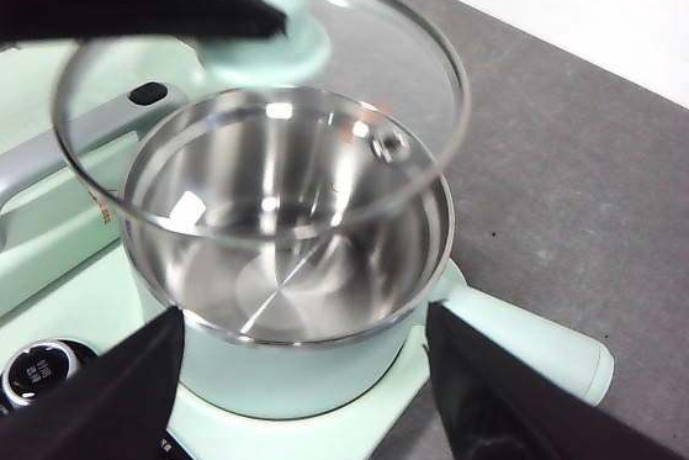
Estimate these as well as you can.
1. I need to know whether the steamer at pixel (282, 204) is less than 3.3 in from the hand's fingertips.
No
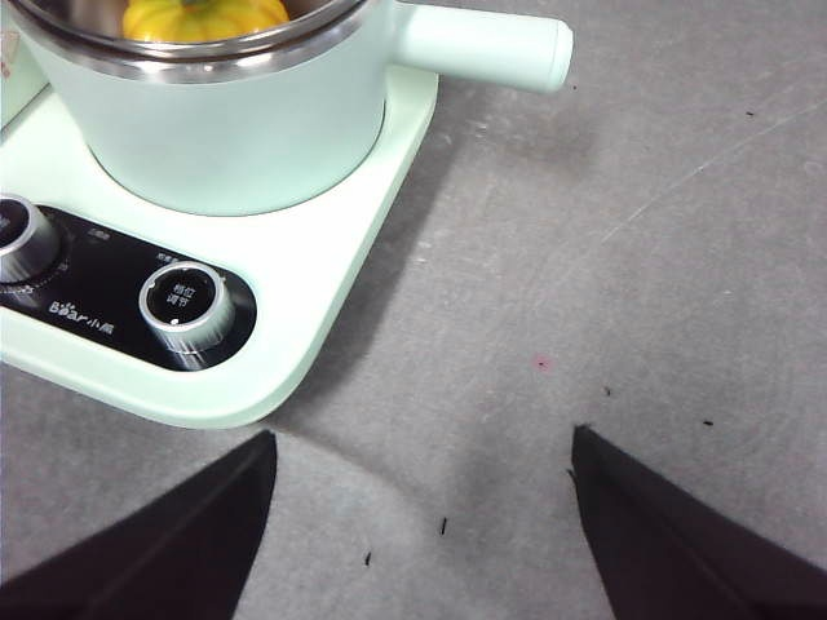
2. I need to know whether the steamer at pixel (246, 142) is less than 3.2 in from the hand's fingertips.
No
